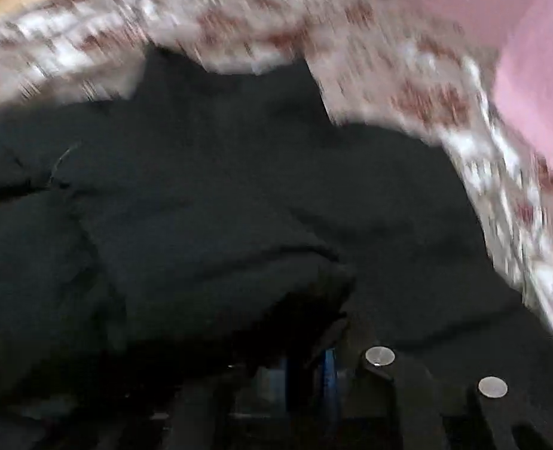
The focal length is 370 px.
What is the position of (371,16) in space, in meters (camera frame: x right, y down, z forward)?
(0.259, -0.575, 0.878)

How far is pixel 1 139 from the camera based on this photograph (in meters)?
0.25

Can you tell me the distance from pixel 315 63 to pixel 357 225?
39.8 centimetres

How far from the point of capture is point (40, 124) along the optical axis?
272mm

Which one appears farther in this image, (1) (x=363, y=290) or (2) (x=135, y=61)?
(2) (x=135, y=61)

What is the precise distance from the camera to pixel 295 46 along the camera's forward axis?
24.90 inches

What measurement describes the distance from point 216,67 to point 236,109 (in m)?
0.19

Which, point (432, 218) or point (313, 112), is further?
point (313, 112)

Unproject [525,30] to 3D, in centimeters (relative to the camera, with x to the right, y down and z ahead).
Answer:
(56.2, -43.0, 60.5)

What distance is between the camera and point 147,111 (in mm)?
344

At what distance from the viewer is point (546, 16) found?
552mm

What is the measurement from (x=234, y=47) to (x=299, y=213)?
40.6 cm

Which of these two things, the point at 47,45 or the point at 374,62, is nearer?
the point at 47,45

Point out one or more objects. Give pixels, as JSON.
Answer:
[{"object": "thick dark sleeve", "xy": [201, 284]}]

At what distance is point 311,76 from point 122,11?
48.9cm

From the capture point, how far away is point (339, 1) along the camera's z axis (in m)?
0.98

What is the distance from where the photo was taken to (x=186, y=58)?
39.6cm

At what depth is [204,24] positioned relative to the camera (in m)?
0.67
